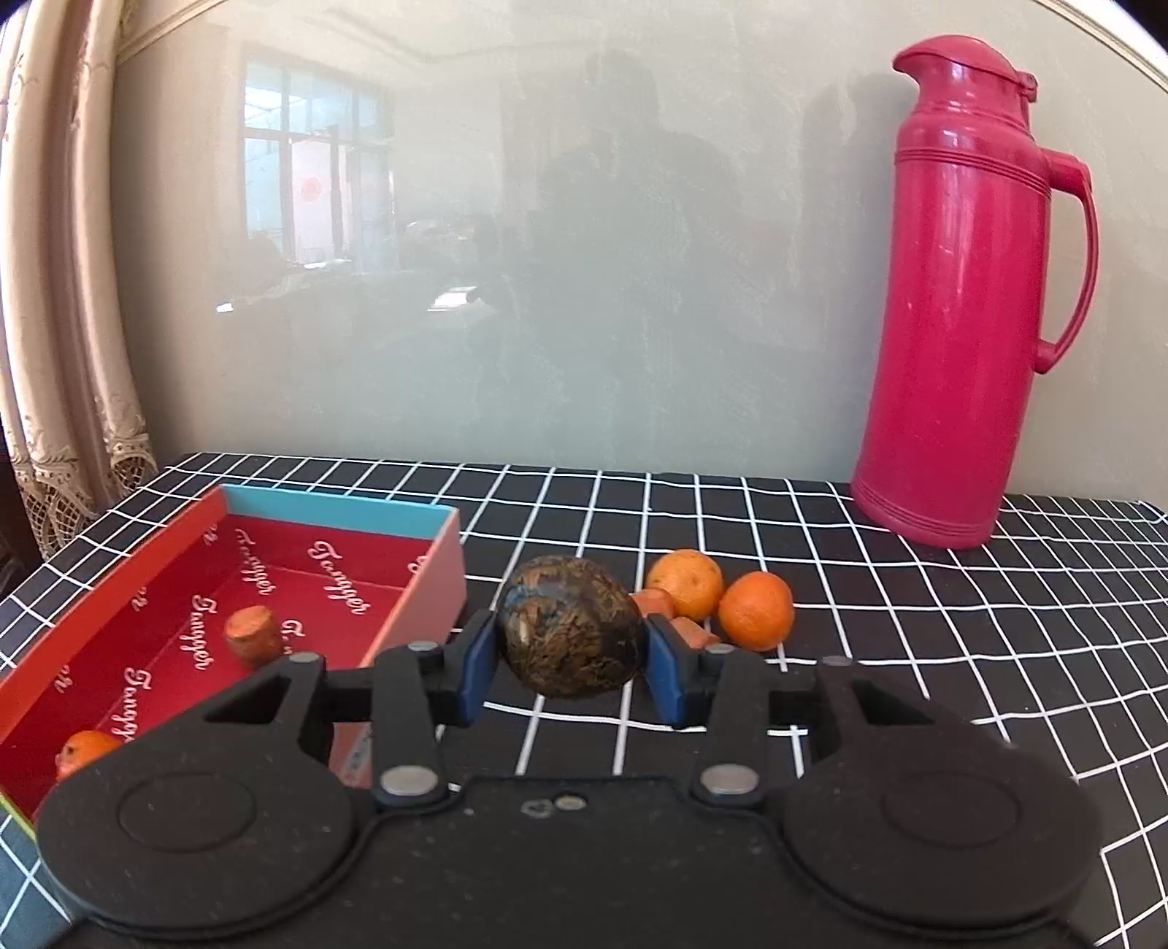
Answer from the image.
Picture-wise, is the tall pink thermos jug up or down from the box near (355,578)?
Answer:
up
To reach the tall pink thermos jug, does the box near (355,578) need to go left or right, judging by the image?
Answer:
right
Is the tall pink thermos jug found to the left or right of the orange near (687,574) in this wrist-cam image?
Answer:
right
